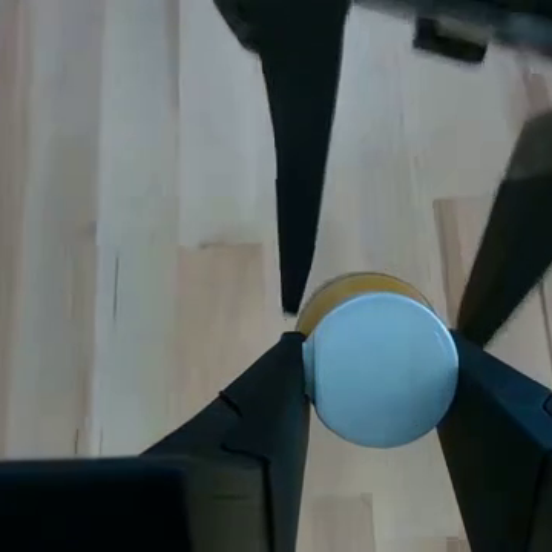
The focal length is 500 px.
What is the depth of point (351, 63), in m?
0.273
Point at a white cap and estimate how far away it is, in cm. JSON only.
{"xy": [382, 354], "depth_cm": 8.5}
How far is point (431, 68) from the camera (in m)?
0.267
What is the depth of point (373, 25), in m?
0.277
